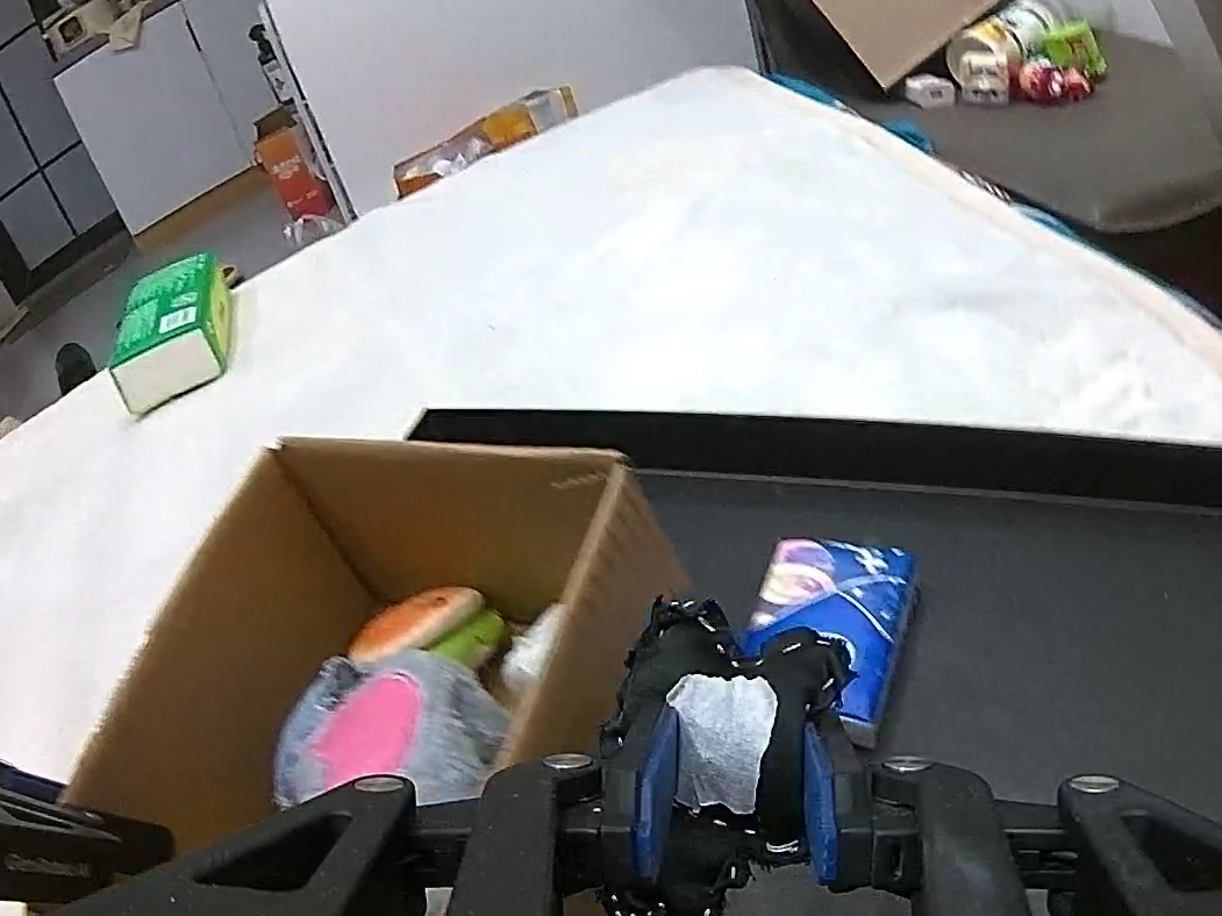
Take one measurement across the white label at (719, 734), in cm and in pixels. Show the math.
Actual span: about 2.0 cm
Edge pixels: (714, 805), (723, 679)
Apparent span = sqrt((723 - 714)^2 + (805 - 679)^2) = 126 px
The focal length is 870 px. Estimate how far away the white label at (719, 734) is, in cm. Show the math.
Distance from the camera = focal length * actual span / apparent span = 870 * 2.0 / 126 = 13.8 cm
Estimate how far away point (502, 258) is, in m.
0.545
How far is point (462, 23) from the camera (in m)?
1.280
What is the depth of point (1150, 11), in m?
0.709
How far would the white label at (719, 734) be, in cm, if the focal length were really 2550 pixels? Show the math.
Distance from the camera = focal length * actual span / apparent span = 2550 * 2.0 / 126 = 40.5 cm
